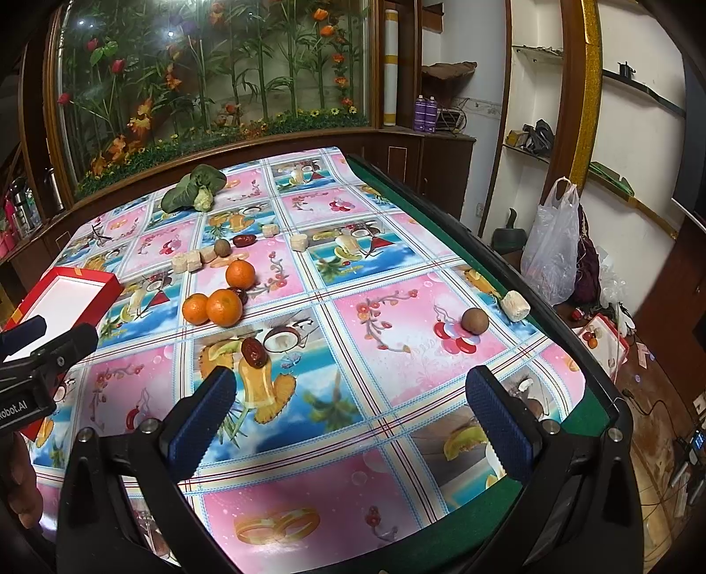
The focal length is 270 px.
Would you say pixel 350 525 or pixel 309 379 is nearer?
pixel 350 525

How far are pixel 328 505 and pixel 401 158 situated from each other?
4.766 ft

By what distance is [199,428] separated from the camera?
0.223 feet

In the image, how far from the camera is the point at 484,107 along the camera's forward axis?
1.117 meters

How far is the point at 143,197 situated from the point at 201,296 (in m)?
0.487

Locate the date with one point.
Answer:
[254, 352]

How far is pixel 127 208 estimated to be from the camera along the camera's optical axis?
0.452m

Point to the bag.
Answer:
[552,247]

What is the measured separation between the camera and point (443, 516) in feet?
0.364

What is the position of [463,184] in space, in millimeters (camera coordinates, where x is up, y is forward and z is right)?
(650, 1459, 693)

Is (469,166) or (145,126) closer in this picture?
(145,126)

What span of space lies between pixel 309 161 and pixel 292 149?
0.744m

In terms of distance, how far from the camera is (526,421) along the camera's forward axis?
0.062 metres

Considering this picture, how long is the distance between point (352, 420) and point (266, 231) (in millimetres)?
262

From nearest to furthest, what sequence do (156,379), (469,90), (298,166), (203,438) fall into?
(203,438) < (156,379) < (298,166) < (469,90)

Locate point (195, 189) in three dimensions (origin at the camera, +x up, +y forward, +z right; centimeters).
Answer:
(18.1, 40.2, -27.4)

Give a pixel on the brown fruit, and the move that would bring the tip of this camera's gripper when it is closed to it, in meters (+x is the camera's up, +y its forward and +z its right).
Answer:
[475, 319], offset (0.013, 0.082, 0.104)

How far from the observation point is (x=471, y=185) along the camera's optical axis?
1.439m

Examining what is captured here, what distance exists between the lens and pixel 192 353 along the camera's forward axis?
20.5 centimetres

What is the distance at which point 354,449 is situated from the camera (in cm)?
14.6
